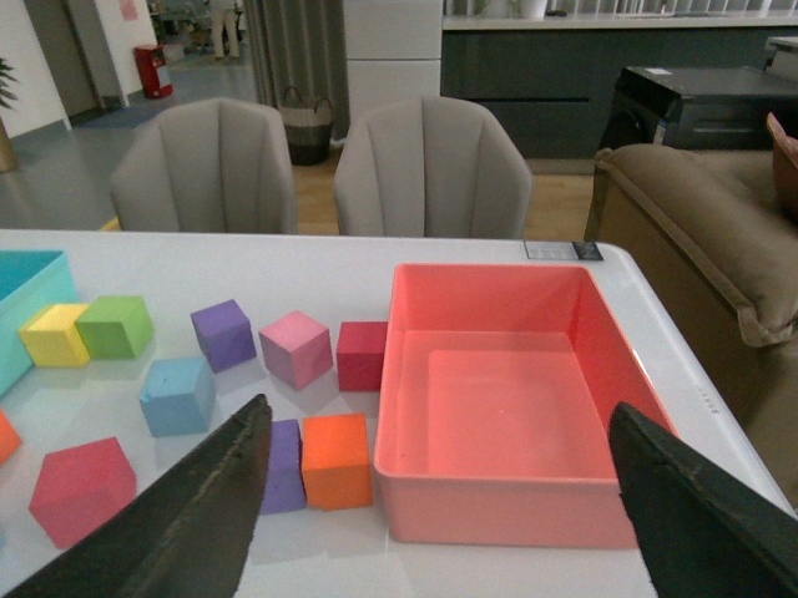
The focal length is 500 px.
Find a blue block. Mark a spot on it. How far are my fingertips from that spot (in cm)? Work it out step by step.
Where the fingertips would meet: pixel (438, 416), depth ≈ 10.0 cm
Blue block: pixel (178, 393), depth ≈ 50.6 cm
Ahead = object depth - fingertip depth = 50.6 - 10.0 = 40.6 cm
Right of the fingertips ≈ -23.4 cm
Down from the fingertips ≈ 6.8 cm
Total distance = √(ahead² + right² + down²) = √(40.6² + (-23.4)² + 6.8²) = 47.4 cm
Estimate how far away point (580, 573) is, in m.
0.410
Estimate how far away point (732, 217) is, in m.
1.107
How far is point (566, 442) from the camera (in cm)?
52.2
